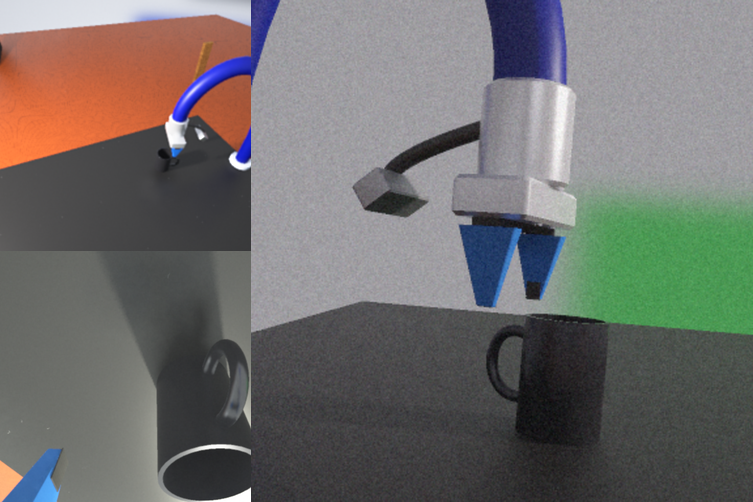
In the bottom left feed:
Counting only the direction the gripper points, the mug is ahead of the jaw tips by 0.022 meters.
